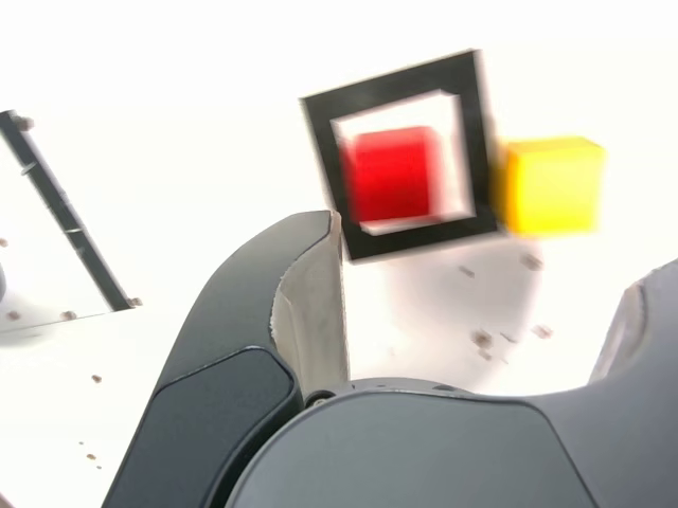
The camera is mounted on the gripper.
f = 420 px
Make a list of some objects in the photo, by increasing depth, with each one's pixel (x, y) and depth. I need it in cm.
yellow cube: [548, 186]; 18.9 cm
red cube: [389, 175]; 19.6 cm

